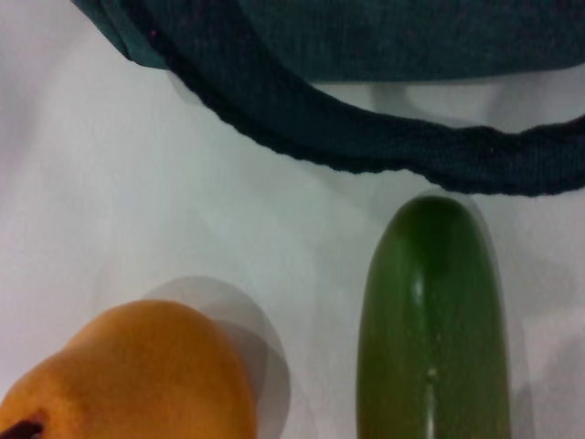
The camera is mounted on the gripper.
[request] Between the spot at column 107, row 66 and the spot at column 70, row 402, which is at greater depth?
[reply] The spot at column 107, row 66
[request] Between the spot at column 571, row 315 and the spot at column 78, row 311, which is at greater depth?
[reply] The spot at column 78, row 311
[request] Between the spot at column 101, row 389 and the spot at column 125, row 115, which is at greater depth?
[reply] The spot at column 125, row 115
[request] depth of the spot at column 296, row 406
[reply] Approximately 22 cm
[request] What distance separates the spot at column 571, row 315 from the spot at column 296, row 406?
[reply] Approximately 11 cm
